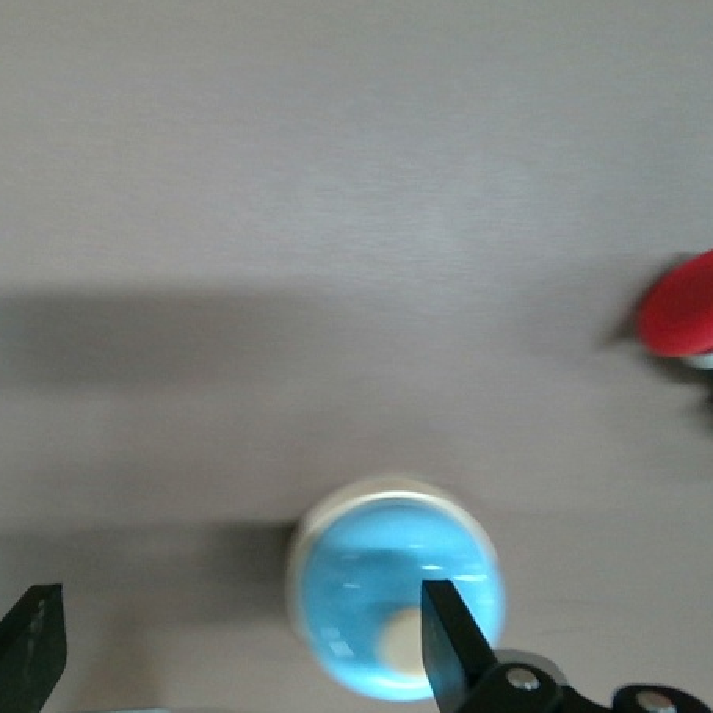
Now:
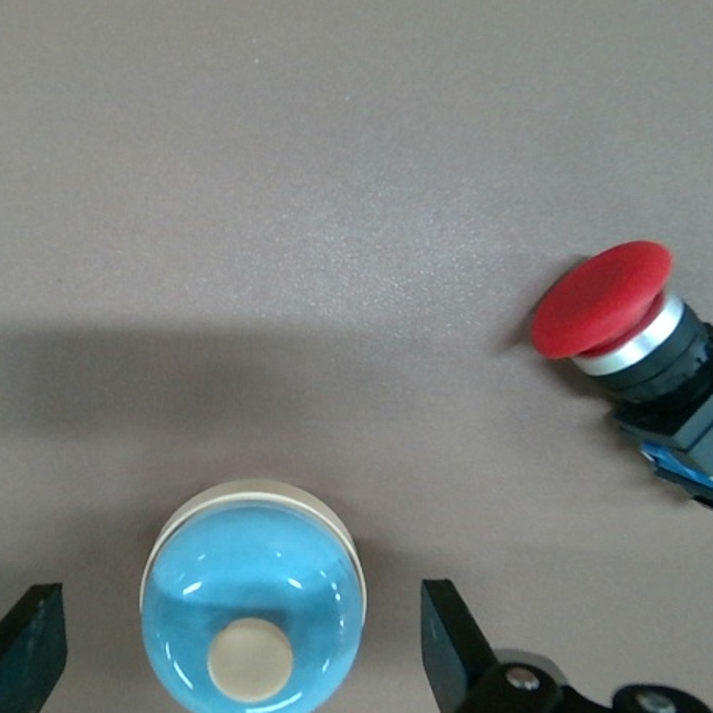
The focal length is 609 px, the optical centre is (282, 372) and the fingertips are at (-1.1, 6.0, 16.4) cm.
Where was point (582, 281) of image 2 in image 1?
[692, 281]
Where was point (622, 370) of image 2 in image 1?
out of view
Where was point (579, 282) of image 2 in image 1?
[689, 283]
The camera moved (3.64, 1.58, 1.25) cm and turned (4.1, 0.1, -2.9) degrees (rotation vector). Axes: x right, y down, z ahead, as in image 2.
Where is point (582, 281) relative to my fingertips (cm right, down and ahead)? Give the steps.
Same point in image 1: (692, 281)
Lens distortion: small
Without the rotation = (692, 281) rotated by (-4.1, -0.1, 2.9) degrees = (691, 346)
Disparity in x = 691 - 582 = 109 px
Pixels from centre = 691 - 282 = 409 px
Depth = (focal length * move right - pixels from centre * move ahead) / disparity = (609 * 3.64 - 409 * 1.25) / 109 = (2216.76 - 511.25) / 109 = 1705.51 / 109 = 15.6 cm
Right of the camera = (x - centre x) * depth / focal length = (582 - 282) * 15.6 / 609 = 7.7 cm
Down from the camera = (y - centre y) * depth / focal length = (281 - 372) * 15.6 / 609 = -2.3 cm
Offset = (right, down, depth) - fingertips = (7.7, -2.3, 15.6) - (-1.1, 6.0, 16.4) = (8.8, -8.3, -0.8) cm
Between the fingers? no
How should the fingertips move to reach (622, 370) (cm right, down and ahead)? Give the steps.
Same point in image 1: out of view, so can't triangulate
Depth: about 14.5 cm
Right of the camera = (x - centre x) * depth / focal length = (622 - 282) * 14.5 / 609 = 8.1 cm
Down from the camera = (y - centre y) * depth / focal length = (370 - 372) * 14.5 / 609 = 0.0 cm
Offset = (right, down, depth) - fingertips = (8.1, 0.0, 14.5) - (-1.1, 6.0, 16.4) = (9.2, -6.0, -1.9) cm
Between the fingers? no
